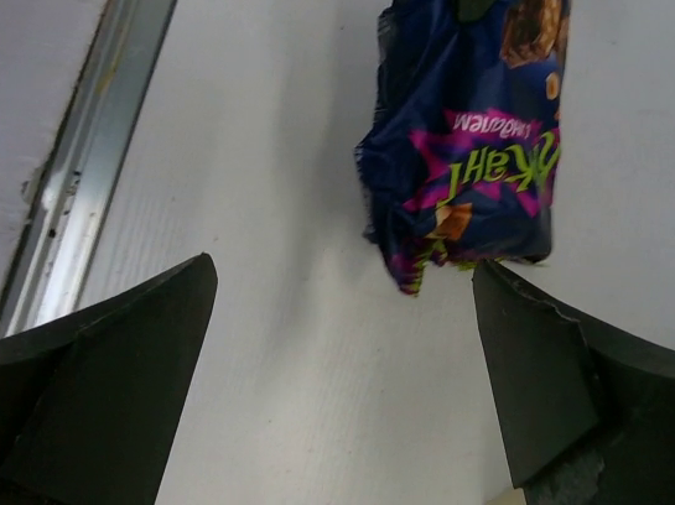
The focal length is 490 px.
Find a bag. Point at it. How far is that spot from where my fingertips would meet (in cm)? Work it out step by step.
Where the fingertips would meet: pixel (342, 269), depth ≈ 14.9 cm
Bag: pixel (457, 155), depth ≈ 24.9 cm
Forward = object depth − fingertip depth = 24.9 − 14.9 = 10.0 cm
Right of the fingertips ≈ 5.5 cm
Down from the fingertips ≈ -4.7 cm
Distance = √(forward² + right² + down²) = √(10.0² + 5.5² + (-4.7)²) = 12.3 cm
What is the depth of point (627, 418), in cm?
6.5
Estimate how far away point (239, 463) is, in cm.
31.0
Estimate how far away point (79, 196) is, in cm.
31.2
